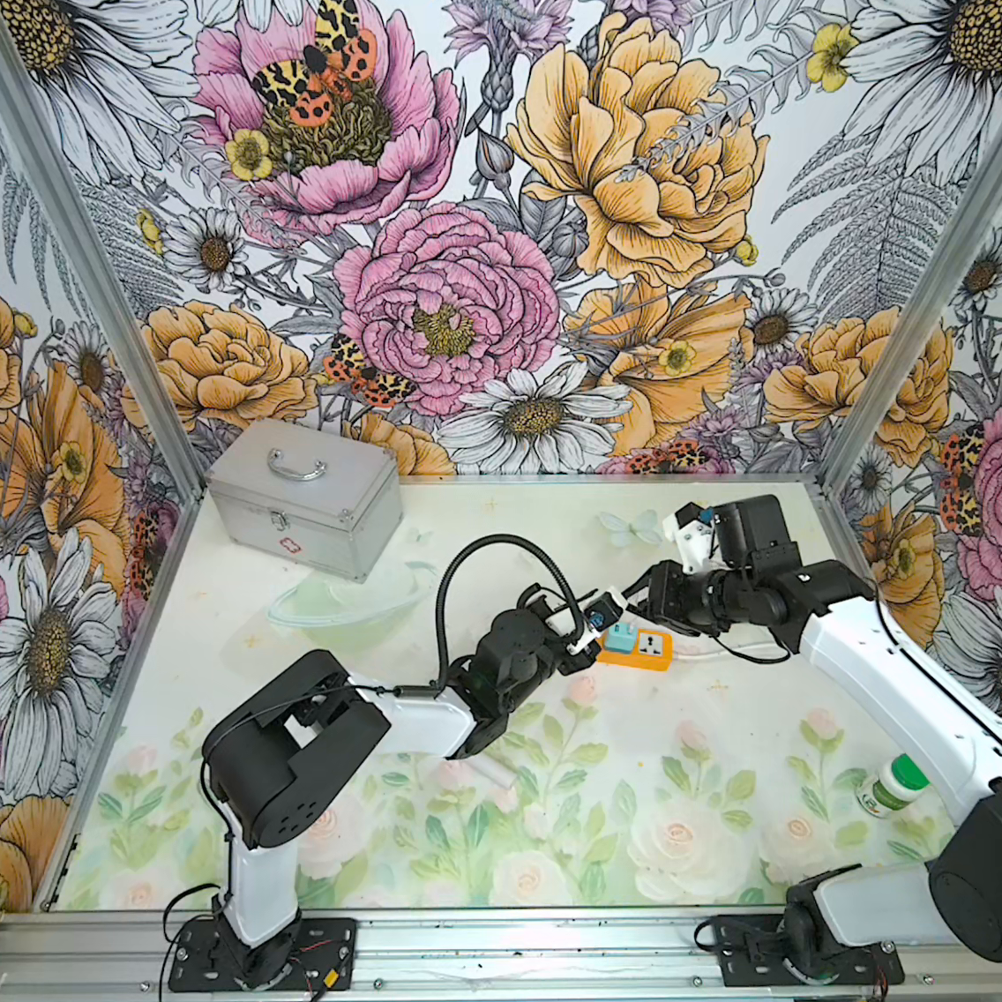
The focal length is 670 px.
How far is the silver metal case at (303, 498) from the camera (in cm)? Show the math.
Endpoints: (292, 561), (314, 435)
Actual size ≈ 20.6 cm
Apparent size = √((314 - 292)² + (561 - 435)²) = 128 px
Distance from the camera = focal length · actual size / apparent size = 670 · 20.6 / 128 = 107.8 cm
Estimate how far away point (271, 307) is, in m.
1.007
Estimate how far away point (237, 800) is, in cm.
49.6
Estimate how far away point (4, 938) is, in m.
0.788
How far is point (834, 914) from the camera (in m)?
0.635
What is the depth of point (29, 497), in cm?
82.7
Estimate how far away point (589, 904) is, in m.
0.792
